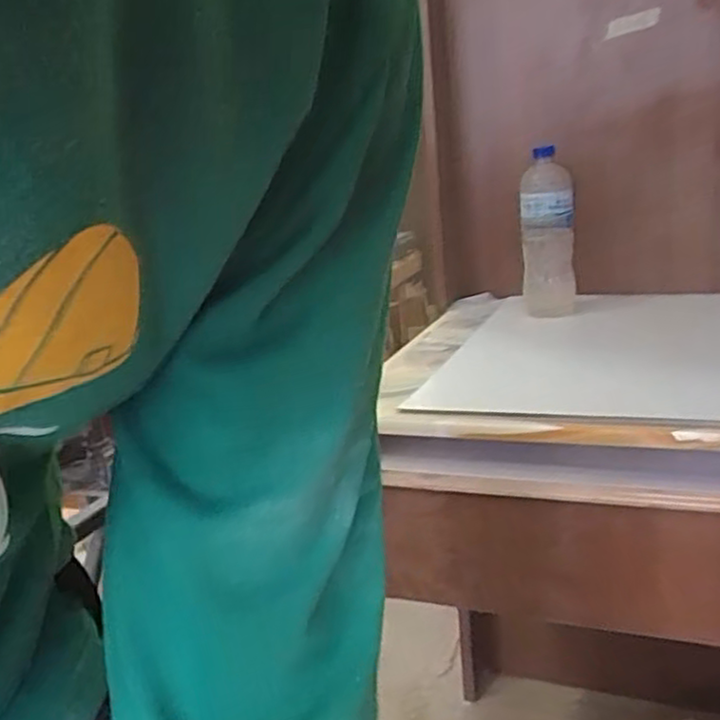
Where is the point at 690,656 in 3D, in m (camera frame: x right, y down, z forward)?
(0.607, 0.546, 1.319)

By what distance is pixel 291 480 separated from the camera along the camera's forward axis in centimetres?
26.0

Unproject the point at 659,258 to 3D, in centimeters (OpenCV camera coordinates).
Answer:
(46.0, -15.5, 110.0)

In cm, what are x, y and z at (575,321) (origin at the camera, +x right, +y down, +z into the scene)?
(37.9, -6.8, 126.4)

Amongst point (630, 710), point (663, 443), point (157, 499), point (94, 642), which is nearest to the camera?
point (157, 499)

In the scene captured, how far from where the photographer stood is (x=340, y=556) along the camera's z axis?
0.976 ft

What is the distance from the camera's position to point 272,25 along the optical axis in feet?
0.609

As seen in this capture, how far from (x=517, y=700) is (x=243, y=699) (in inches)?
54.45

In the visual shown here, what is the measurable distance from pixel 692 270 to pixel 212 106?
1.010m

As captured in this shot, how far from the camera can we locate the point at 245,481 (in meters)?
0.257

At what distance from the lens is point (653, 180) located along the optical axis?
114.3cm

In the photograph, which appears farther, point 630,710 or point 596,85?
point 630,710

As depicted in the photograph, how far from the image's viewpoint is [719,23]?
106.0 centimetres

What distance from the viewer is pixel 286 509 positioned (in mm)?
267

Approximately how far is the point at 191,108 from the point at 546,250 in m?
1.008

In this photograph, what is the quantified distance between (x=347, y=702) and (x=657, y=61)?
3.704ft

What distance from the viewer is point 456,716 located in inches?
55.63

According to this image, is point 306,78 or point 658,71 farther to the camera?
point 658,71

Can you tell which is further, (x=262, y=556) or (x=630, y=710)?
(x=630, y=710)

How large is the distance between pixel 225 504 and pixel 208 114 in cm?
14.3

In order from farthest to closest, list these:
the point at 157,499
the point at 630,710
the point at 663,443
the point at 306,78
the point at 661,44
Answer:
the point at 630,710 → the point at 661,44 → the point at 663,443 → the point at 157,499 → the point at 306,78

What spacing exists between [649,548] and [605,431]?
0.143 m

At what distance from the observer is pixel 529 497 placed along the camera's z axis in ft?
2.486
